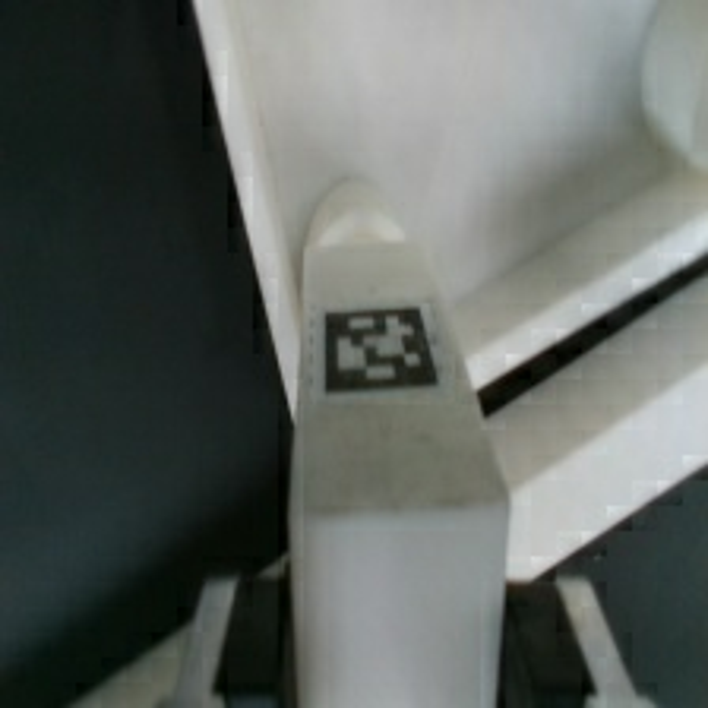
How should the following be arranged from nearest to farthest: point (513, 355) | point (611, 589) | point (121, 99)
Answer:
point (121, 99)
point (513, 355)
point (611, 589)

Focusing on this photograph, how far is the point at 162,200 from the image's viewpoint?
159mm

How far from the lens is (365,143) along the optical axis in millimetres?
161

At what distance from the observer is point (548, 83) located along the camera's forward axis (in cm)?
16.3

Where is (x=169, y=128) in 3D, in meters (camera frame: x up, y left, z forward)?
(0.038, 0.059, 0.155)

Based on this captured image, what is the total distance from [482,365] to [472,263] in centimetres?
2.0

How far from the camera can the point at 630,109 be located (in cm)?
16.7

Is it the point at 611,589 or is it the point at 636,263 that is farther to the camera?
the point at 611,589

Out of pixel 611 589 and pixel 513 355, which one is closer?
pixel 513 355

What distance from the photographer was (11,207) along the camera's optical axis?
155mm

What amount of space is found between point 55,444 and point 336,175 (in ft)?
0.358

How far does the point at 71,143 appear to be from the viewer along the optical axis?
0.501ft

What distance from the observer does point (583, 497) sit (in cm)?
16.2

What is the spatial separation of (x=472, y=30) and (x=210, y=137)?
84mm

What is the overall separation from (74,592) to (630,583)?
0.718 ft

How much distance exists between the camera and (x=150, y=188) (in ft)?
0.517

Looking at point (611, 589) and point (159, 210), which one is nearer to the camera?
point (159, 210)

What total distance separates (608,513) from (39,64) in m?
0.192

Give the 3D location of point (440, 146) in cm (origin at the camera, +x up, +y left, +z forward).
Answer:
(3.7, -2.7, 16.4)

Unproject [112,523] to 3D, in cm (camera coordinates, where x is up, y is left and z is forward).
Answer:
(-3.5, 8.8, 17.9)

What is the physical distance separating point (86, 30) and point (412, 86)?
98mm

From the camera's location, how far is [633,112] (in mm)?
167

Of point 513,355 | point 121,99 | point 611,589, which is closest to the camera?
point 121,99
